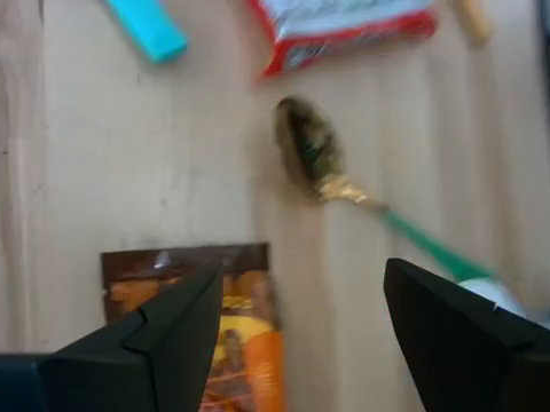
- The gripper tips — how far from the orange snack packet at 262,357?
- 3.0 inches
